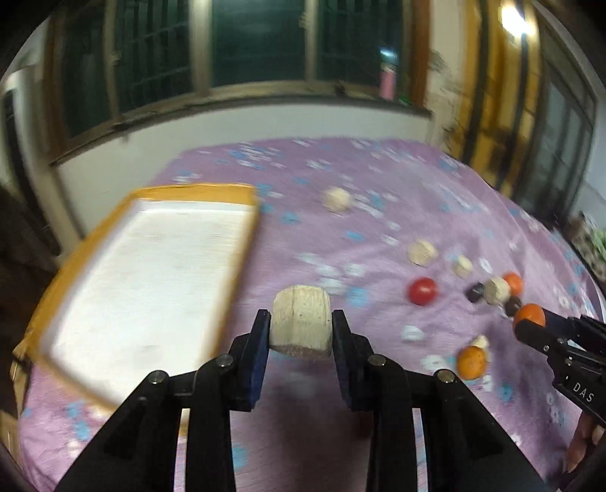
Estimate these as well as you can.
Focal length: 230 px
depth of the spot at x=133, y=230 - 290 millimeters
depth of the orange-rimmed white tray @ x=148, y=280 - 227 millimeters
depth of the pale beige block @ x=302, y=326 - 99 millimeters
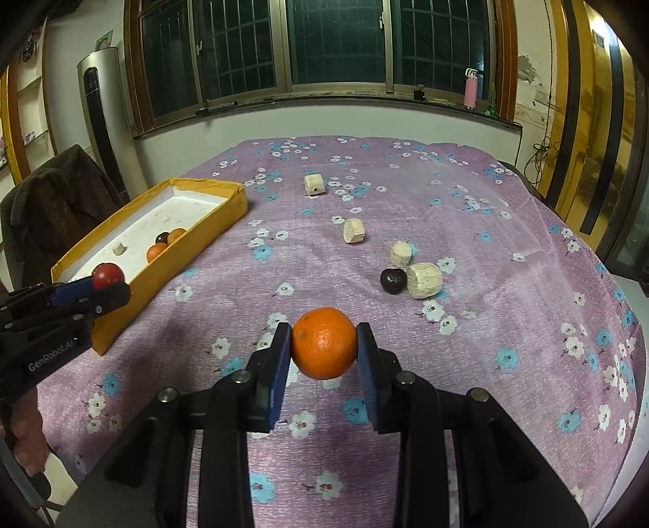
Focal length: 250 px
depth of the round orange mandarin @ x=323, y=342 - 101 millimeters
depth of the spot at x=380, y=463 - 118 millimeters
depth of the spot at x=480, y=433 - 46 millimeters
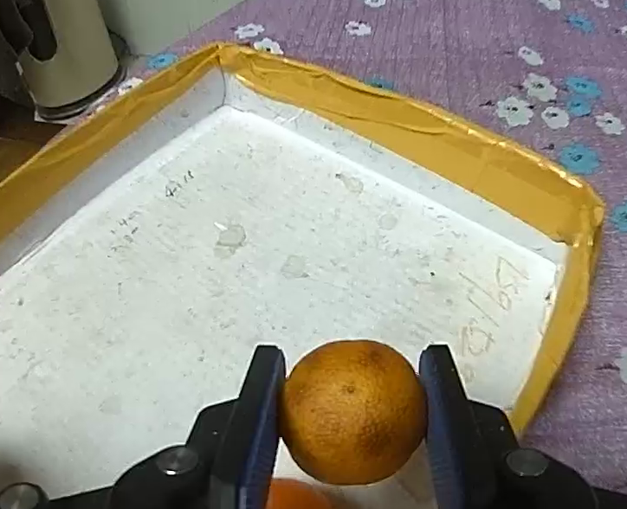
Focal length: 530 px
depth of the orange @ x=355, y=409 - 97 millimeters
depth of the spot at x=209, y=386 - 190 millimeters
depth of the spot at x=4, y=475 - 169 millimeters
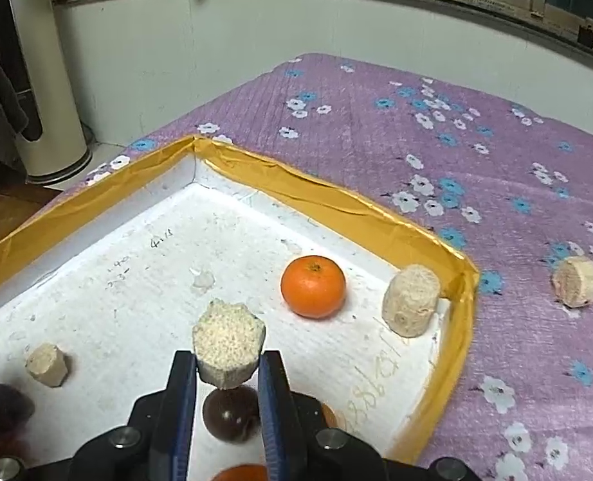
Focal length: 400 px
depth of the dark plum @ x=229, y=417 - 149 millimeters
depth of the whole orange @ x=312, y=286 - 199 millimeters
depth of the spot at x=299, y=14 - 1133 millimeters
